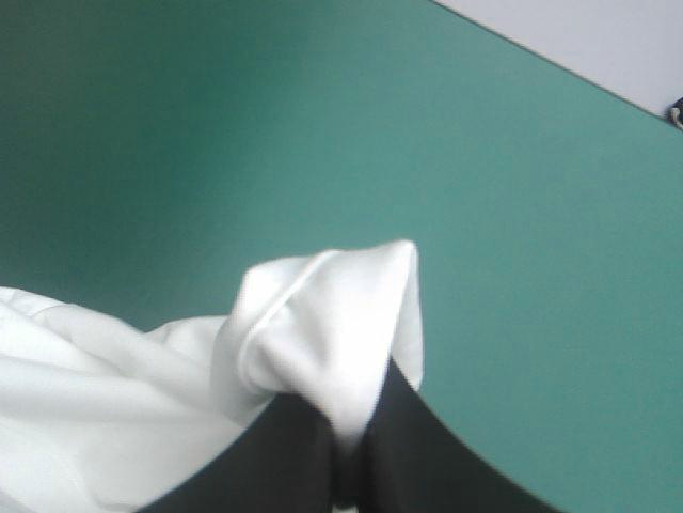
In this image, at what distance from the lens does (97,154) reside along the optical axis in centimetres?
27.3

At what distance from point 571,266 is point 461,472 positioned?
0.27 meters

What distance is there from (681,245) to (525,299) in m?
0.11

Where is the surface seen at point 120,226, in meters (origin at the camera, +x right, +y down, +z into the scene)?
(-0.110, -0.003, 0.266)

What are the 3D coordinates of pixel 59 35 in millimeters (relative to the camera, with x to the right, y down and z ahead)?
(-152, -106, 288)

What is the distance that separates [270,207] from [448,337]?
118mm

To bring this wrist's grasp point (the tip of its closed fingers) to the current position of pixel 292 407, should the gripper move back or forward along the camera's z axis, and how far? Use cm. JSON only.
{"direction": "back", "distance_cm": 3.6}

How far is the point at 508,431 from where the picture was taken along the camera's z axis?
27.2 centimetres

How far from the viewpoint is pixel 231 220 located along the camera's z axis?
0.28m

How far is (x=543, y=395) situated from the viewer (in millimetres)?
282

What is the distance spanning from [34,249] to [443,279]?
207 millimetres

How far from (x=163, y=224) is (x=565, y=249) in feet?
0.74

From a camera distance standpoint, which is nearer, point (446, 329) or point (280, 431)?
point (280, 431)

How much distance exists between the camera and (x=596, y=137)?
13.31 inches

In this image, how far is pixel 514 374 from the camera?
283 millimetres

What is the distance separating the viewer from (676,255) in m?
0.32

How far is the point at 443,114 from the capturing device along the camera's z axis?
0.32m

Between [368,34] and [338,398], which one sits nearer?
[338,398]

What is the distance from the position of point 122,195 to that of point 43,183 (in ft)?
0.12

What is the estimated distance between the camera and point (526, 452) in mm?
271

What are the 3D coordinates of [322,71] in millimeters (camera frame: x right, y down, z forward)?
(-10, -95, 314)

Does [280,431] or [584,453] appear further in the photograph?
[584,453]

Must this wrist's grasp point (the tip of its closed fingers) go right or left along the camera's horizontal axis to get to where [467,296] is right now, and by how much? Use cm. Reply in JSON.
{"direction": "right", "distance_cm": 6.9}

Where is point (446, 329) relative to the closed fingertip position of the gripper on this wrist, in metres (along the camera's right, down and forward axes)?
(0.056, 0.020, 0.161)

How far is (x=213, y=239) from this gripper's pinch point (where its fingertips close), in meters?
0.17
